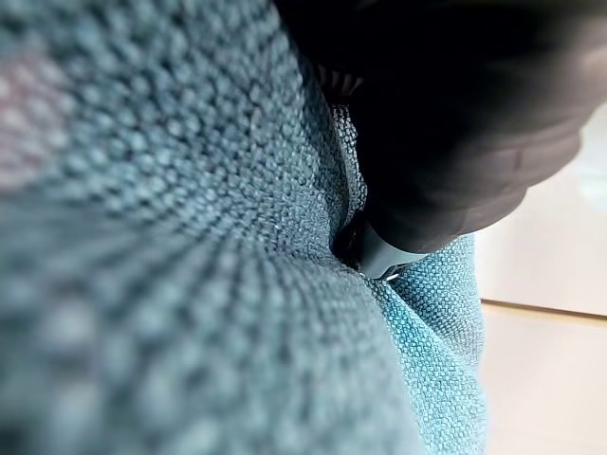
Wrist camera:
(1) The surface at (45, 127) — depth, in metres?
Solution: The depth is 0.044 metres.
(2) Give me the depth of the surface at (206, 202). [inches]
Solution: About 2.4 inches from the camera.
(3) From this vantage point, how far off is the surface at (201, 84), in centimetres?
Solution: The surface at (201, 84) sits about 5.4 centimetres away.
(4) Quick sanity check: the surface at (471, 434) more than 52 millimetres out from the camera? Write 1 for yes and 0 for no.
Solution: 1
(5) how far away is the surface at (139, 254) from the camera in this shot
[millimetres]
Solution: Close to 50 millimetres.
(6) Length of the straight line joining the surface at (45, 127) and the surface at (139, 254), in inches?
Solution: About 0.9 inches, straight-line.
